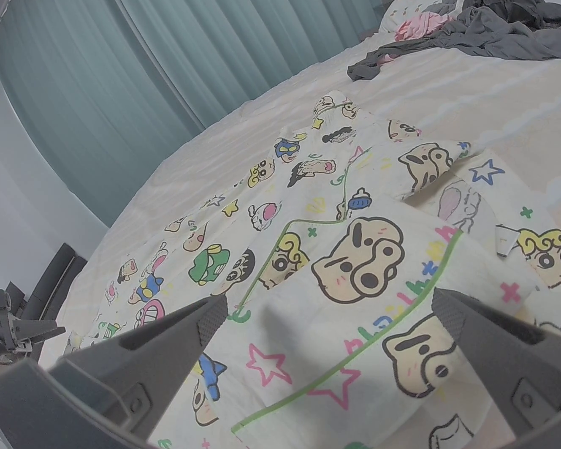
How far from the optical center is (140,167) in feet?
5.653

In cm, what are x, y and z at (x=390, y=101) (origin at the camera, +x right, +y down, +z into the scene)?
(15.4, -17.5, 25.4)

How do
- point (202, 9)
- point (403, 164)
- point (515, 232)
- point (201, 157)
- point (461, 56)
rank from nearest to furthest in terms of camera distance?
point (515, 232) → point (403, 164) → point (461, 56) → point (201, 157) → point (202, 9)

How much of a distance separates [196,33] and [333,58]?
0.953 m

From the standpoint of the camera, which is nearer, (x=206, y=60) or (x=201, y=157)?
(x=201, y=157)

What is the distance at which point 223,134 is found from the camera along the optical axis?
0.764 metres

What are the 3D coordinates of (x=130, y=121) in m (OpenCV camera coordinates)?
(-1.220, -0.742, 1.464)

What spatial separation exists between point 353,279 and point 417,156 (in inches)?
3.97

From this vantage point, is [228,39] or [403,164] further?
[228,39]

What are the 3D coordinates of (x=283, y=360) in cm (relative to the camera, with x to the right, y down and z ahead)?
(-0.1, 7.2, 11.0)

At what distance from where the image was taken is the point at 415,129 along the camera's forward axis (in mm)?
171

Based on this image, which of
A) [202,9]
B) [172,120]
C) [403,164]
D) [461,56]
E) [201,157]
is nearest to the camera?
[403,164]

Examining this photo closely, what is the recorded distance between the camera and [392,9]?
0.643 meters

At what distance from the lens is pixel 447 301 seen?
2.78 inches

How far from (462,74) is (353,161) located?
9.67 inches

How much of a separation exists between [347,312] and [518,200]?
125 mm

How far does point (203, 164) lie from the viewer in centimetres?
61.2

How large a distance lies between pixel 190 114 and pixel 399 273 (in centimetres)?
175.3

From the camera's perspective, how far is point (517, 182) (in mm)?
87

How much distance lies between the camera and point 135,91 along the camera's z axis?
4.339ft

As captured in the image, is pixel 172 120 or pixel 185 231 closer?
pixel 185 231

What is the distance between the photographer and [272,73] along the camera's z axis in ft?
4.251

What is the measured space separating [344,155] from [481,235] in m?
0.157
